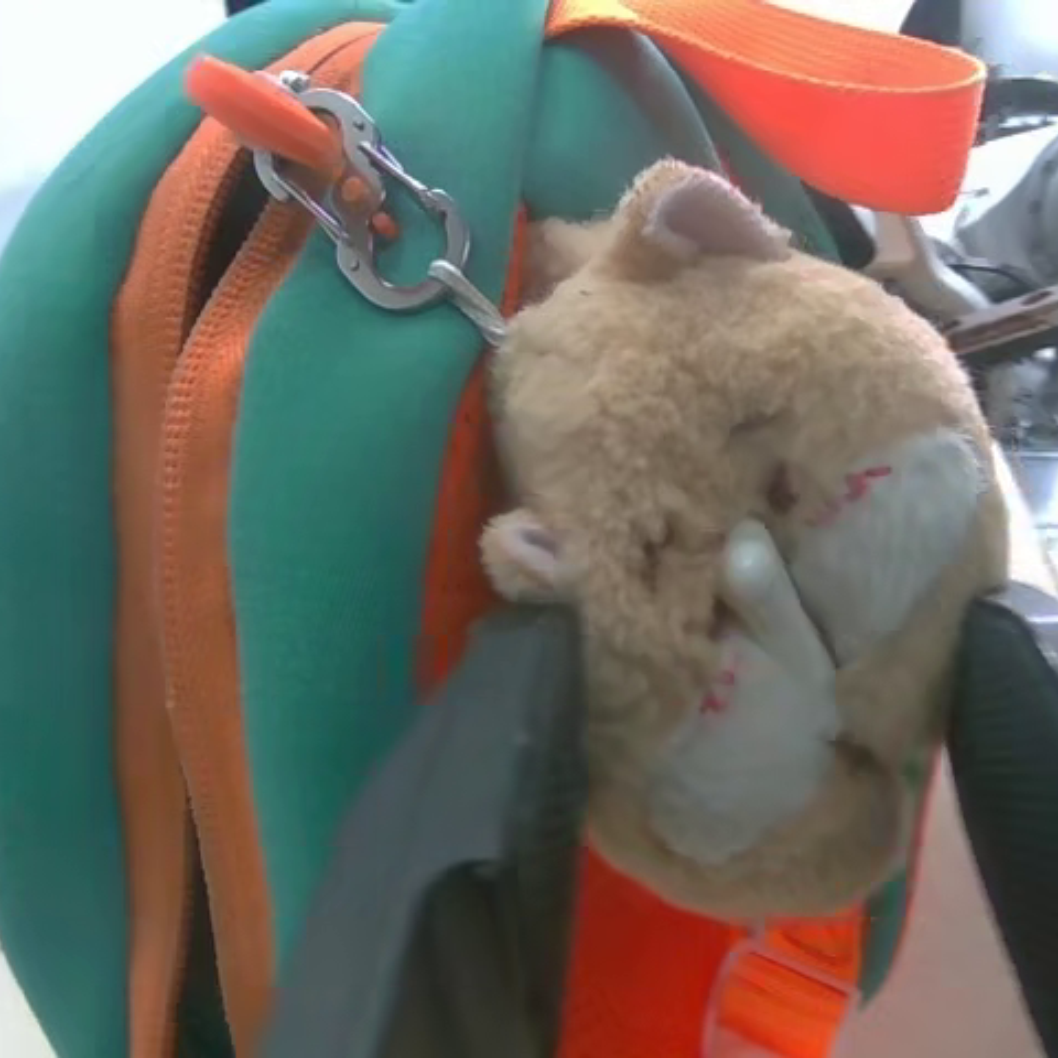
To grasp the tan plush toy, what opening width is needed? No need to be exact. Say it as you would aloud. Five centimetres.
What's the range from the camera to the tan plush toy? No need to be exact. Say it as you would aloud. Nine centimetres.
